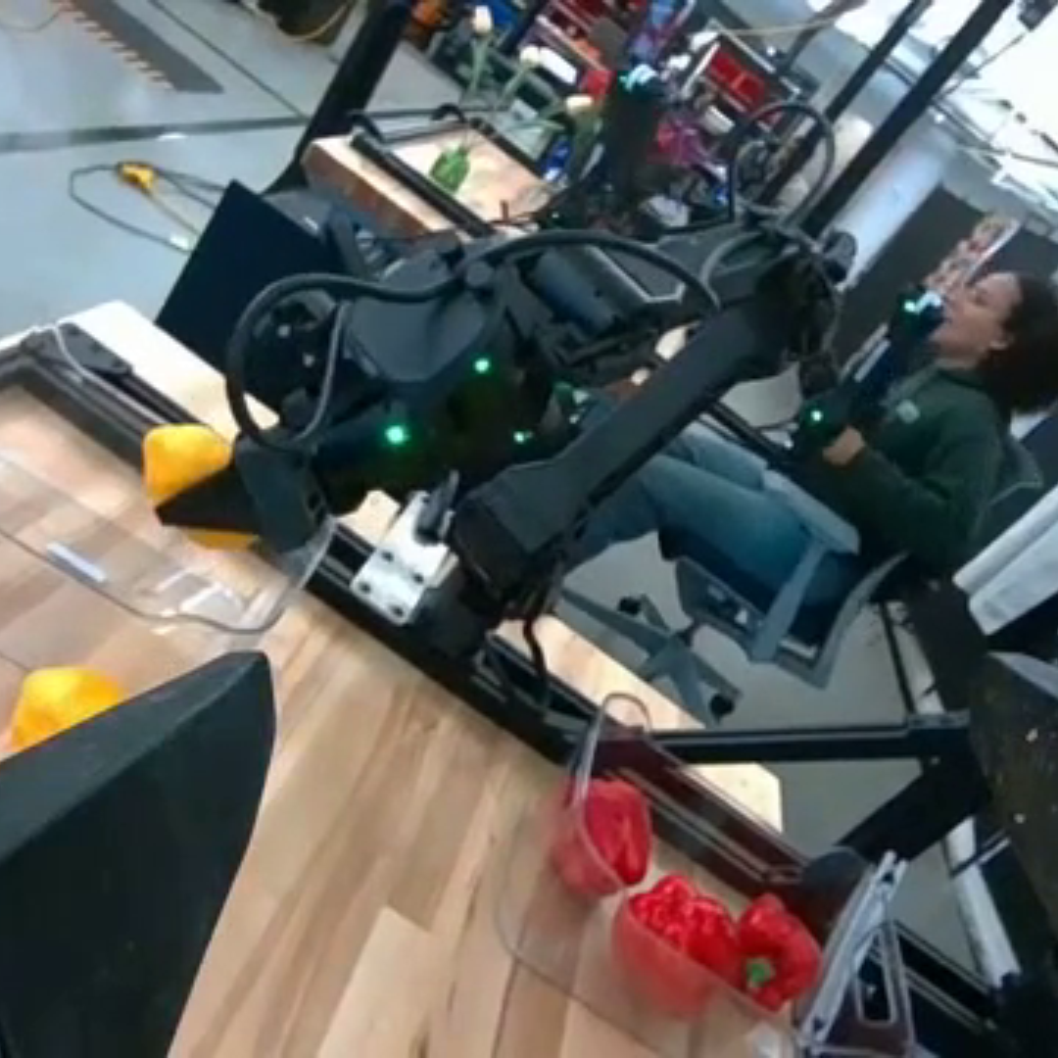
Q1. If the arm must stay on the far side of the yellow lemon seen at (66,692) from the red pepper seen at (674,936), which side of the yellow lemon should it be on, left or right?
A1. Left.

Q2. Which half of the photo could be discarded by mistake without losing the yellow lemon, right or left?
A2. Right.

